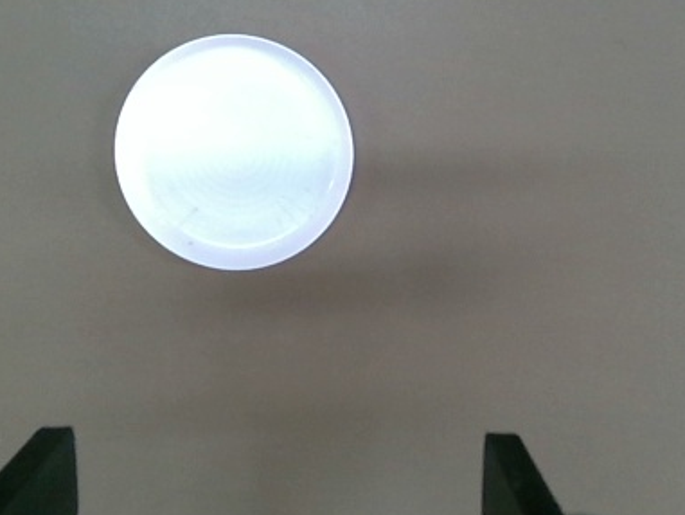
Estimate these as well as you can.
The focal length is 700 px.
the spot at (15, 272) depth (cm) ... 56.8
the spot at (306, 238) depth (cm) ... 56.1
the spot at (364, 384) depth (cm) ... 61.3
